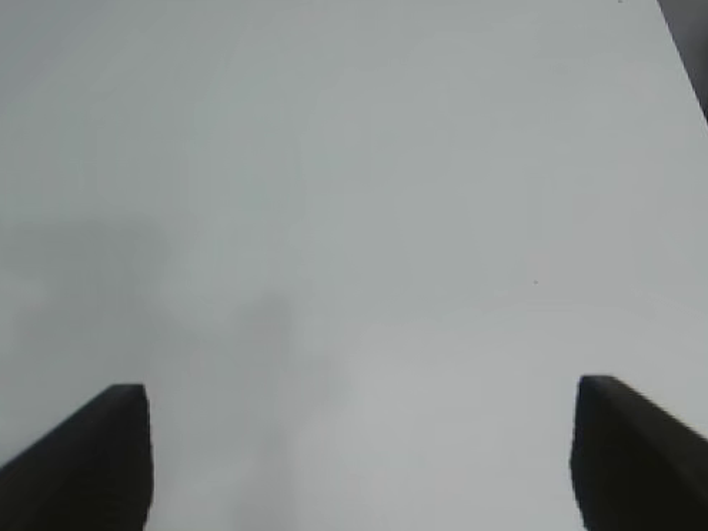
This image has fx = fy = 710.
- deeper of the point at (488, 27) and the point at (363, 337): point at (488, 27)
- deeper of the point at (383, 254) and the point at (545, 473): point at (383, 254)
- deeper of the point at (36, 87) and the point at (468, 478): point at (36, 87)
